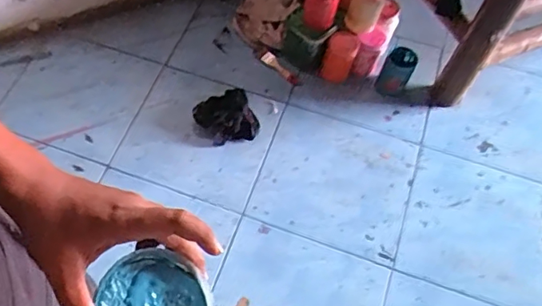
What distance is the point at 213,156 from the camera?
1481mm

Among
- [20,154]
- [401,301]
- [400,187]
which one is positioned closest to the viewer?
[20,154]

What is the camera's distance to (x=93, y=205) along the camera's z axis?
0.362 meters

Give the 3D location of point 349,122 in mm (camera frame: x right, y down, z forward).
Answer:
(218, -84, 1588)

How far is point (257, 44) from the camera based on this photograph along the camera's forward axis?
1.692 metres

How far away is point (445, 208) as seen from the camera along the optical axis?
145.1 centimetres

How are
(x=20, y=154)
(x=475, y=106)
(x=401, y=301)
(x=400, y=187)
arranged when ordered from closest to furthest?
(x=20, y=154)
(x=401, y=301)
(x=400, y=187)
(x=475, y=106)

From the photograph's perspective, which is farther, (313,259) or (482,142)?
(482,142)

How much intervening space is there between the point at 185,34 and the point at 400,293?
1.019 metres

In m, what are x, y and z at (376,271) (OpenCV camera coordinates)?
(0.254, 0.292, 1.356)

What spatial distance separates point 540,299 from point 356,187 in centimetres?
49.2

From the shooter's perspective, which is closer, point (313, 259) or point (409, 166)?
point (313, 259)

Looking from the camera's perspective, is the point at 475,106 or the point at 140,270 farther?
the point at 475,106

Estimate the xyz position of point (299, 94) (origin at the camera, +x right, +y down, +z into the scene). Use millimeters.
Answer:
(77, -170, 1606)

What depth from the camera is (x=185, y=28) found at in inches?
69.88

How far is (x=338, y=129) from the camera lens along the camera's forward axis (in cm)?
158.5

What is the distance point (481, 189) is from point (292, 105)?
21.62 inches

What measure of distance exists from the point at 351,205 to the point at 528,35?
0.628 metres

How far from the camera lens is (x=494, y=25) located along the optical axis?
134.5 centimetres

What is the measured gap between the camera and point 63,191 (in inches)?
14.36

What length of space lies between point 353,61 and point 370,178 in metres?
0.343

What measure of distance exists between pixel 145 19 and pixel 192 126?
1.522 ft

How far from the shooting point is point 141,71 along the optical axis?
64.52 inches
